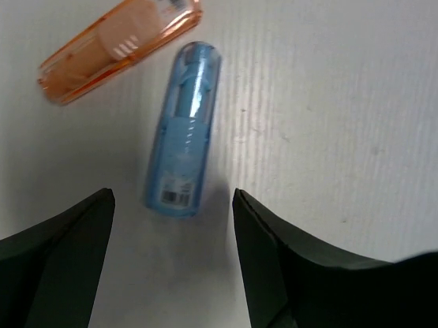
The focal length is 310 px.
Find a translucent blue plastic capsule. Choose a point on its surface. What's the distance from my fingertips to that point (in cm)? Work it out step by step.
Where the fingertips would meet: pixel (172, 196), depth ≈ 14.9 cm
Translucent blue plastic capsule: pixel (184, 125), depth ≈ 14.7 cm
Ahead = object depth − fingertip depth = 14.7 − 14.9 = -0.2 cm
Right of the fingertips ≈ 0.6 cm
Down from the fingertips ≈ -3.4 cm
Total distance = √(ahead² + right² + down²) = √((-0.2)² + 0.6² + (-3.4)²) = 3.5 cm
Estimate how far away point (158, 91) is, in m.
0.156
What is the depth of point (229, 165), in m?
0.162
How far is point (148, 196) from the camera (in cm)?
15.3
